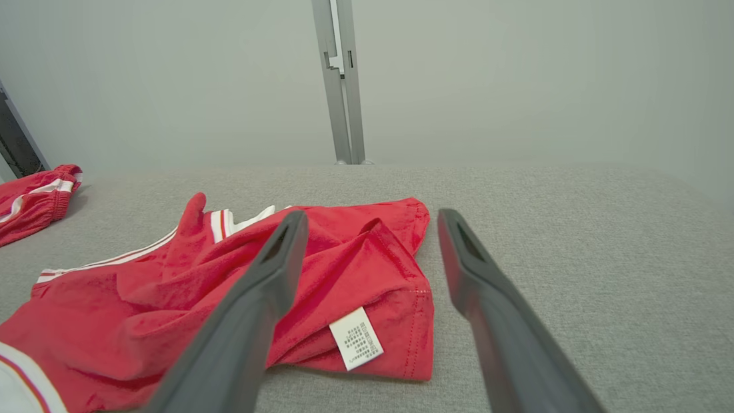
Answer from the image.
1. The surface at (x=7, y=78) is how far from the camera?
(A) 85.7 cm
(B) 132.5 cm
A
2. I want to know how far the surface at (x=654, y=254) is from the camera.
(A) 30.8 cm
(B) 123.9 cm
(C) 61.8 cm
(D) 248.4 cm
A
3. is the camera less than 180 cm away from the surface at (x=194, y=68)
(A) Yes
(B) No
A
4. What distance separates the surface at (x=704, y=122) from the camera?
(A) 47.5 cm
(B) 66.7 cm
B
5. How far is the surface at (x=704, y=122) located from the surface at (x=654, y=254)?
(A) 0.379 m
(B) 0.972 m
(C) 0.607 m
C
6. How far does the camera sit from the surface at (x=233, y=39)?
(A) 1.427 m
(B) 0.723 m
B
